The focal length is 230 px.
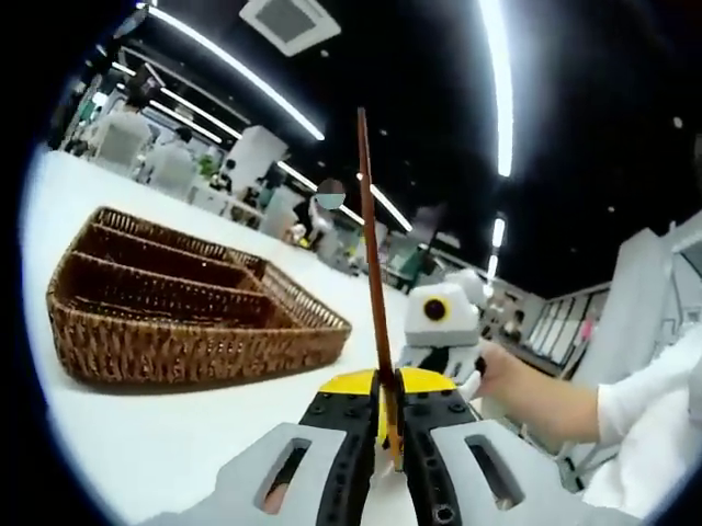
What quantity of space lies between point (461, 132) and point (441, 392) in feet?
9.537

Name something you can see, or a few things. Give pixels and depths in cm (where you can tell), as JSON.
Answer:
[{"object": "wicker tray", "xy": [208, 329], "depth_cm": 12.5}, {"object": "white bench", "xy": [143, 438]}]

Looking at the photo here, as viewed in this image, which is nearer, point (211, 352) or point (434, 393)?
point (434, 393)

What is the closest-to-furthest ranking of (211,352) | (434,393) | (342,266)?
(434,393) → (211,352) → (342,266)

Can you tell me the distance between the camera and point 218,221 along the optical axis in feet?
2.436

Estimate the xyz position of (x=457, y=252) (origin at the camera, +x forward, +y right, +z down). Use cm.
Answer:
(478.5, 175.3, -39.0)

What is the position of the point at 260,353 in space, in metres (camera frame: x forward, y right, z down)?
(0.173, -0.100, 0.071)

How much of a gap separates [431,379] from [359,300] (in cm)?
66.1

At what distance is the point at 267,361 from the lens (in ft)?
0.599

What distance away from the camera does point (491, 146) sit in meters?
2.220

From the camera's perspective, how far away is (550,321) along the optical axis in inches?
154.65

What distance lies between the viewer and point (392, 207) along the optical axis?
4.361 meters

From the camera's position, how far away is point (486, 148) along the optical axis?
229.9 centimetres

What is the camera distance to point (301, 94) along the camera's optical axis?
95.27 inches

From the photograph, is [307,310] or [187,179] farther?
[187,179]

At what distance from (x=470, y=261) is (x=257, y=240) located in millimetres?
4723

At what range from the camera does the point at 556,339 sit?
3399 millimetres

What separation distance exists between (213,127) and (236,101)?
27.04 inches
